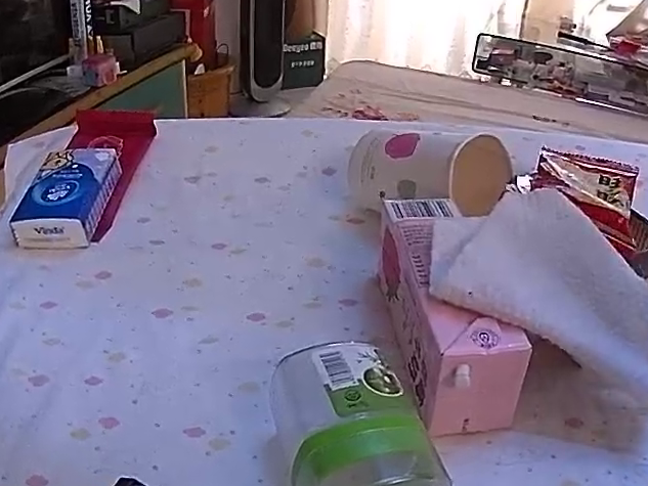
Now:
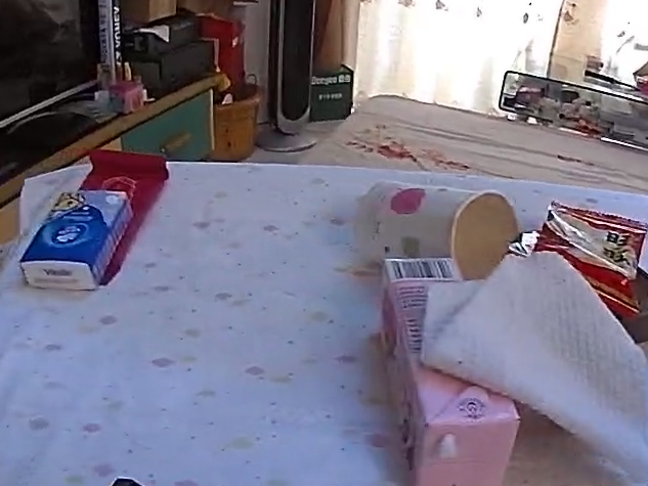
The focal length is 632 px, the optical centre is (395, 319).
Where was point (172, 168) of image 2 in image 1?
[159, 126]
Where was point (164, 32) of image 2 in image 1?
[135, 4]
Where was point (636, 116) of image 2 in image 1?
[610, 76]
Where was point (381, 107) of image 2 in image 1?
[354, 73]
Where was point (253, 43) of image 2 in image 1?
[224, 13]
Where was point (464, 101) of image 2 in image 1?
[437, 65]
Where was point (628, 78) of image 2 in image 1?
[601, 38]
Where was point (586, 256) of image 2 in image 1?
[581, 196]
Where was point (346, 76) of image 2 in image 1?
[318, 43]
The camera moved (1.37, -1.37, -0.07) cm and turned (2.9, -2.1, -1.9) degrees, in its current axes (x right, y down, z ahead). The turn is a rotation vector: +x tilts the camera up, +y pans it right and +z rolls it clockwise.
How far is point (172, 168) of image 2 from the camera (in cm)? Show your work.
Same point in image 1: (159, 126)
Lens distortion: too large to triangulate
Depth by eye ≈ 46.3 cm
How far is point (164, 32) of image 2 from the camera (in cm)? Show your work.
Same point in image 1: (135, 4)
Lens distortion: too large to triangulate
Depth by eye ≈ 182.2 cm
